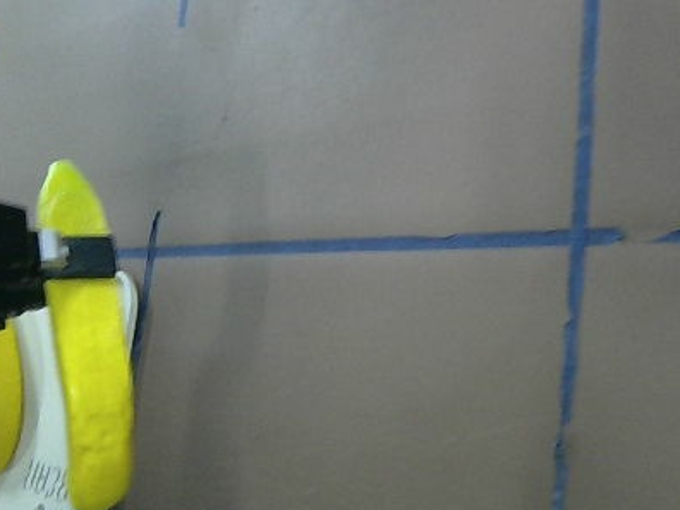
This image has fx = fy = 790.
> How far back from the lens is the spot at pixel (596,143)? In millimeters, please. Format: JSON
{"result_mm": 444}
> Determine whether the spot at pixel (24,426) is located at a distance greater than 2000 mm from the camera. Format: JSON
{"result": false}
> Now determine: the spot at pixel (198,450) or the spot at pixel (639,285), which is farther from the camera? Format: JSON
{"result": "spot at pixel (198,450)"}
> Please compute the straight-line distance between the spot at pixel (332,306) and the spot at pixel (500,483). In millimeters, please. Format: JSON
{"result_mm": 174}
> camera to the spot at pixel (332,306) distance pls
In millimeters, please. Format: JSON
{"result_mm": 555}
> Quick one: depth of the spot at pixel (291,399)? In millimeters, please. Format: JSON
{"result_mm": 565}
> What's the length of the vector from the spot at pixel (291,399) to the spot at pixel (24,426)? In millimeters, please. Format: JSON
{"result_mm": 359}
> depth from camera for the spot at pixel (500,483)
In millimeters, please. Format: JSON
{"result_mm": 445}
